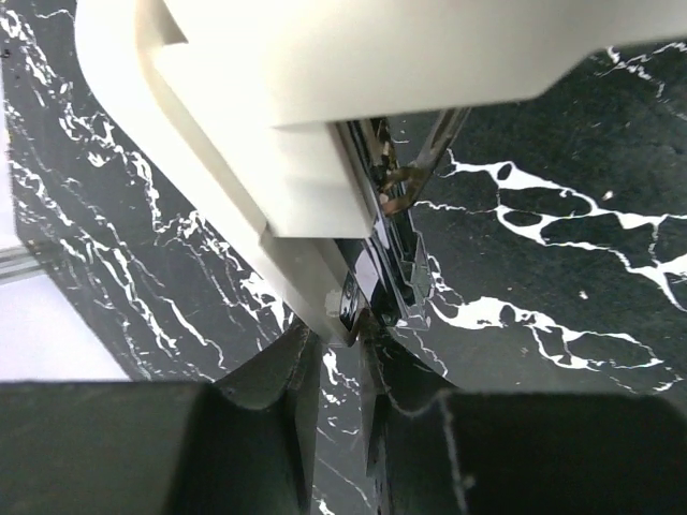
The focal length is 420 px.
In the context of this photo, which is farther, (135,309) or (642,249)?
(135,309)

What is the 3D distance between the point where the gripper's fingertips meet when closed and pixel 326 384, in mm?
129

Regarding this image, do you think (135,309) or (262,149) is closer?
(262,149)

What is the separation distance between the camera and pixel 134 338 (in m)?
0.414

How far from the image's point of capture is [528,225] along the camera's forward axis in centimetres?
16.7

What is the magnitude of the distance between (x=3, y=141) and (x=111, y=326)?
0.257 m

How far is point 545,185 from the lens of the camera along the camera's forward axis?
160 mm

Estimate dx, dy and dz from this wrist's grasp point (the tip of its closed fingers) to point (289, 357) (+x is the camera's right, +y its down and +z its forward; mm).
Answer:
(-11, 2, -56)

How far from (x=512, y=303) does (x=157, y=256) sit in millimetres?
283

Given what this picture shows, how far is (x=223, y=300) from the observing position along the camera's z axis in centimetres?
30.5

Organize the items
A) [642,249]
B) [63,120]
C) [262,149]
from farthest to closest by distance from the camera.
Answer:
1. [63,120]
2. [642,249]
3. [262,149]

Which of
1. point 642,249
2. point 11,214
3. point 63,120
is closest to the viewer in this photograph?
point 642,249

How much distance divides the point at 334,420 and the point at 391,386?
8.14 inches

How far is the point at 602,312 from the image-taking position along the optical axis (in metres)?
0.160

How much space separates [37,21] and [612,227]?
465 mm

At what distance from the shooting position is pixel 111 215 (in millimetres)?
375

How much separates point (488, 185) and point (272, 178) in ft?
0.430

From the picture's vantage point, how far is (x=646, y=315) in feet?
0.496

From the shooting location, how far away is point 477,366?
19.8cm

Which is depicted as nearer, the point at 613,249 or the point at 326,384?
the point at 613,249

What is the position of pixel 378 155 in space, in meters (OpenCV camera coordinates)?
(0.006, -0.020, 0.078)

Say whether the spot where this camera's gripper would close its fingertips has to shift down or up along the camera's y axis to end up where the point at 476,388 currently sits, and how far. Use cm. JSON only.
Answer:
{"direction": "down", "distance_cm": 4.2}

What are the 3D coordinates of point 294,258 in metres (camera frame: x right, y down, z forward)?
(-0.010, -0.001, 0.087)

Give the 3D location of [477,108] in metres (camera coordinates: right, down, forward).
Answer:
(0.053, -0.061, 0.167)

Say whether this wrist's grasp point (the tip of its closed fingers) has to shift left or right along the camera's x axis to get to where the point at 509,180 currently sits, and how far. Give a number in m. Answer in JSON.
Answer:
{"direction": "right", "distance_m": 0.068}

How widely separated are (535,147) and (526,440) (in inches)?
5.95

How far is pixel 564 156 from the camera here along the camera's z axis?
0.503ft
